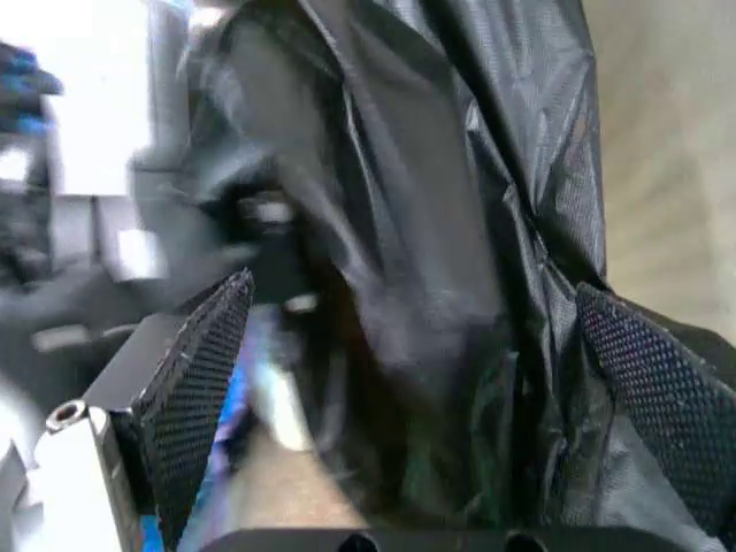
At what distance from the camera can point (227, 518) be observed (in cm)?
51.1

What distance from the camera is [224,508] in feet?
1.695
